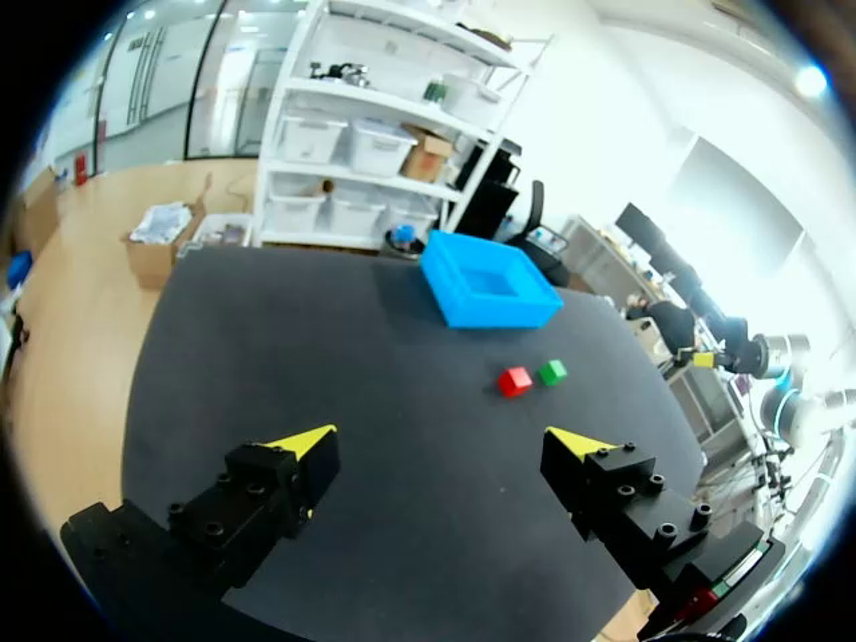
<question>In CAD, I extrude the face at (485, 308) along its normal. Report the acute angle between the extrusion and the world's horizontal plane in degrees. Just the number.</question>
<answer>2</answer>
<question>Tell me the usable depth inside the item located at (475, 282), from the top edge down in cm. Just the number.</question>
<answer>6.6</answer>
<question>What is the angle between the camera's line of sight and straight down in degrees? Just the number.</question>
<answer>49</answer>
